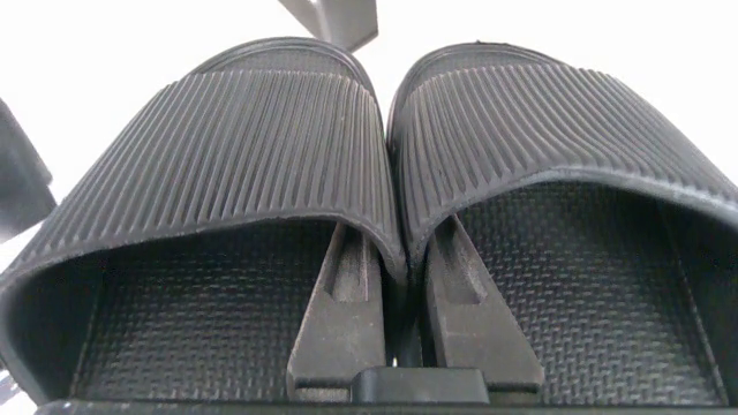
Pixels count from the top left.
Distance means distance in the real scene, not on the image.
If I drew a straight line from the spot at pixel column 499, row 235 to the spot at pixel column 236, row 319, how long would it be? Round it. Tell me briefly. Approximately 0.08 m.
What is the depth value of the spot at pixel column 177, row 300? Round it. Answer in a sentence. I'd estimate 0.11 m.
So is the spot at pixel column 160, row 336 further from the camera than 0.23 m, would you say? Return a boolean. False
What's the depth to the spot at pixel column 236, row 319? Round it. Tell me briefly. Roughly 0.10 m from the viewpoint.
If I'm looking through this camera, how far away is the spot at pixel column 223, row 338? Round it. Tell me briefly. Maybe 0.10 m.
